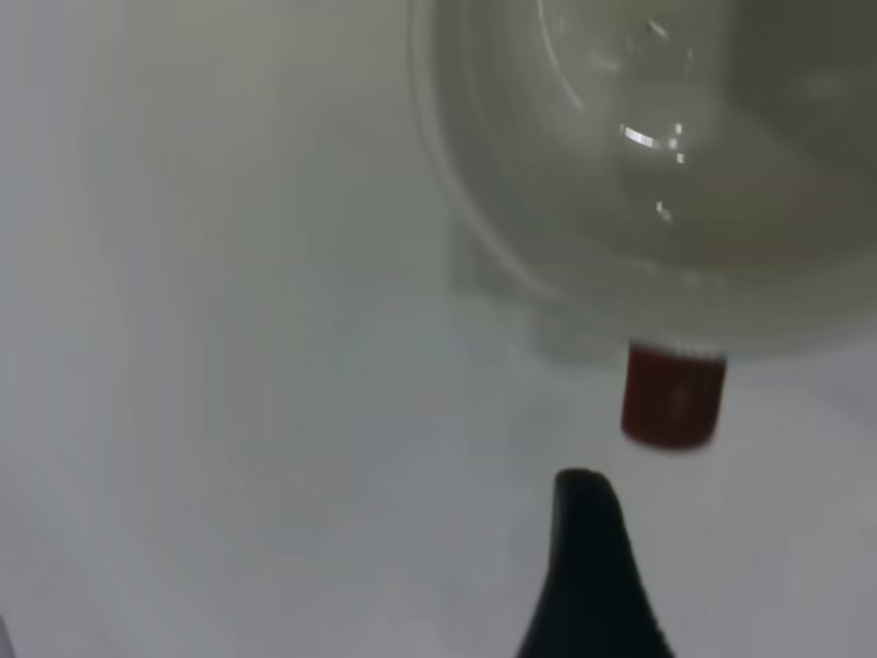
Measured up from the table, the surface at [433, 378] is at 0.000 meters.
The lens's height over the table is 0.215 meters.
